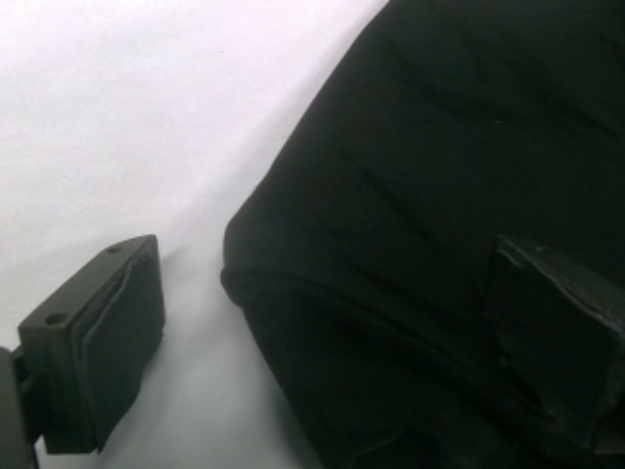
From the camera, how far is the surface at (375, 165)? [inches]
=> 4.7 in.
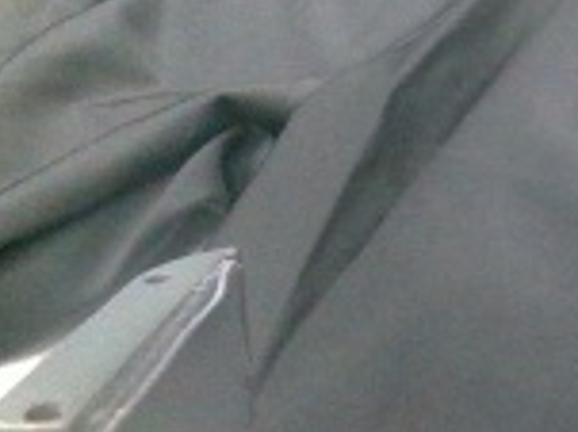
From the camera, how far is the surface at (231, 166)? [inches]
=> 8.1 in.
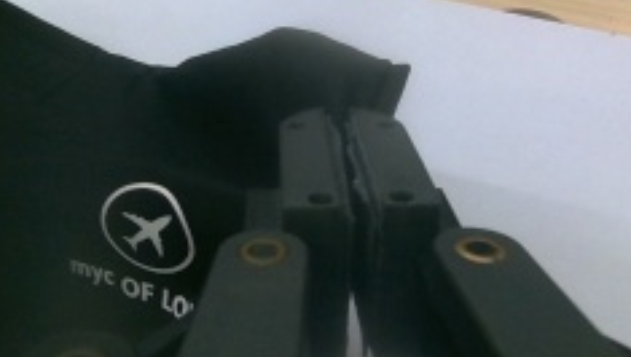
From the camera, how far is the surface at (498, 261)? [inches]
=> 2.8 in.
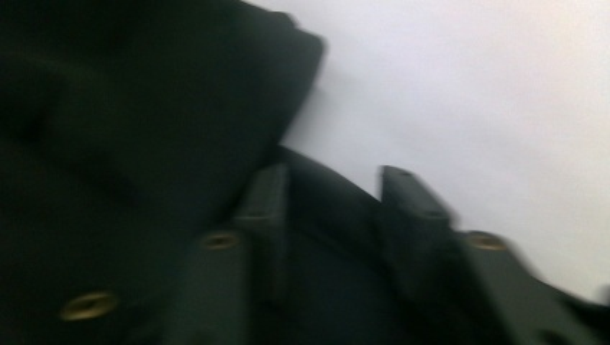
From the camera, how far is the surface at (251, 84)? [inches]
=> 5.8 in.
